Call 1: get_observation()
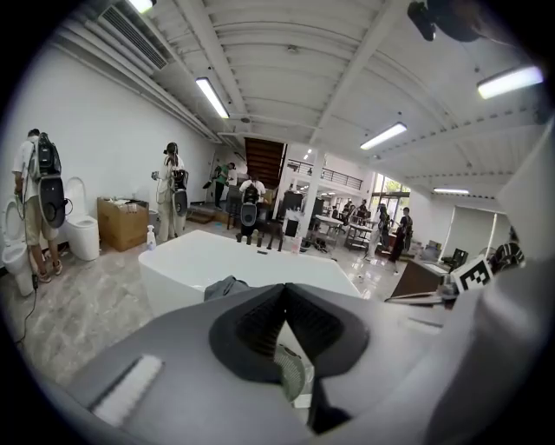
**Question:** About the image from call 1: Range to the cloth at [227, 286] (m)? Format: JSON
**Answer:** {"result_m": 0.52}

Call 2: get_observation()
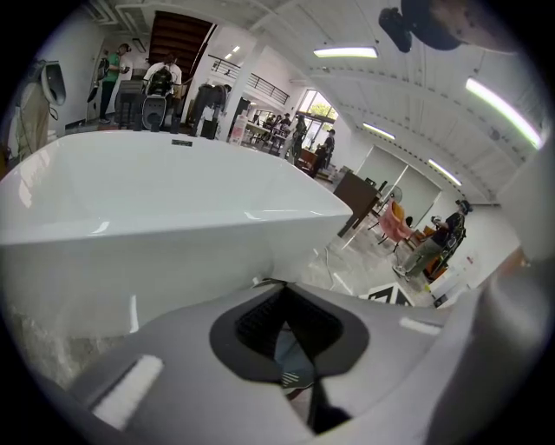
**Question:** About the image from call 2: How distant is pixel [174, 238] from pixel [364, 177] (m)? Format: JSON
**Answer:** {"result_m": 6.40}

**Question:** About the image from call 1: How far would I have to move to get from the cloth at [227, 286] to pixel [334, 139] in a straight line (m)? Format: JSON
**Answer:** {"result_m": 3.63}

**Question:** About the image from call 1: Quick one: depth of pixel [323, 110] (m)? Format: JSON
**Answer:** {"result_m": 1.85}

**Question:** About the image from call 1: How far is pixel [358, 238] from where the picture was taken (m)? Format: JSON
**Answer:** {"result_m": 3.78}

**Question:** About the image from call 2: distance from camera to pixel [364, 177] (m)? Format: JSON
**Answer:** {"result_m": 4.92}

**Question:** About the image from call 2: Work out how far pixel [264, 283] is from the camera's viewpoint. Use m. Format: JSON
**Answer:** {"result_m": 0.42}

